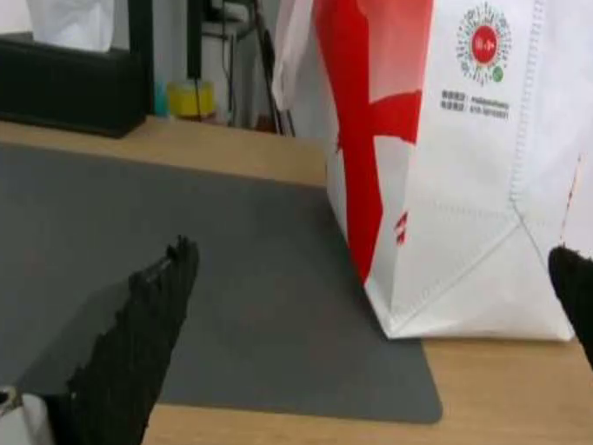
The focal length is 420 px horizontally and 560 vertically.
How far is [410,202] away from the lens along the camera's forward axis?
333mm

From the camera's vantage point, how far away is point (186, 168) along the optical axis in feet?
2.155

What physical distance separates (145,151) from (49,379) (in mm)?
652

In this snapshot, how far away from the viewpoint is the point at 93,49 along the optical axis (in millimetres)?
734

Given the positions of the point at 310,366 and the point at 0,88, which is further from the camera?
the point at 0,88

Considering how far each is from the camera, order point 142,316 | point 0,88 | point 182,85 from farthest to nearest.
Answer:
point 182,85, point 0,88, point 142,316

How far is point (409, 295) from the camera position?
0.351 m

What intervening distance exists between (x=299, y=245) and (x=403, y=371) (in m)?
0.192

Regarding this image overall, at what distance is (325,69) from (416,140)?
114 mm

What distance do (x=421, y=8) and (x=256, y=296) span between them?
23.7cm

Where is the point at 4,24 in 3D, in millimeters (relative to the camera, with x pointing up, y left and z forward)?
(264, 519, 822)

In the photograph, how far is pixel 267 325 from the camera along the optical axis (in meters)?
0.374

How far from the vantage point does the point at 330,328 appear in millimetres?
378

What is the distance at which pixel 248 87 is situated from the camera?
2.512 meters

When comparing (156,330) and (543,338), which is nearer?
(156,330)

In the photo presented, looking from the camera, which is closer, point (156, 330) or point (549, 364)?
point (156, 330)

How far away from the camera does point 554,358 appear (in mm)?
370

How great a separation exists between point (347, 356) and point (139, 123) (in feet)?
1.963

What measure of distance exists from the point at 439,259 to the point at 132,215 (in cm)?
35.6

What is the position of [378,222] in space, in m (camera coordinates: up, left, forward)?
(0.000, -0.070, 0.354)

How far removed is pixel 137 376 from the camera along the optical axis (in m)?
0.094

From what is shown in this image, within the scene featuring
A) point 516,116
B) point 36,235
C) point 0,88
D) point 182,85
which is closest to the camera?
point 516,116

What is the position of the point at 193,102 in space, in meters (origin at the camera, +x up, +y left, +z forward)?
(0.222, 0.252, 1.091)
